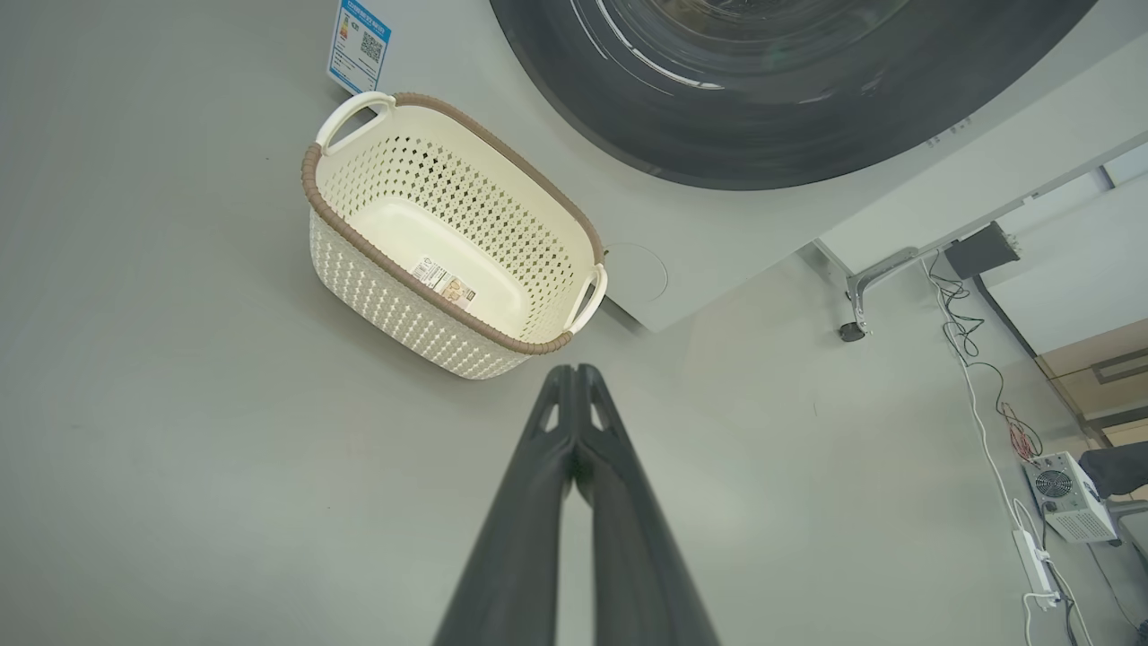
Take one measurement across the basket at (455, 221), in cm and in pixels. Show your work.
Real span ~ 25.1 cm
Edges: (376, 326), (512, 149)
Span in the image = sqrt((512 - 376)**2 + (326 - 149)**2) = 223 px
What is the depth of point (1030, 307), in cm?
281.8
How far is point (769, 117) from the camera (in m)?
0.390
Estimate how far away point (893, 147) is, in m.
0.360
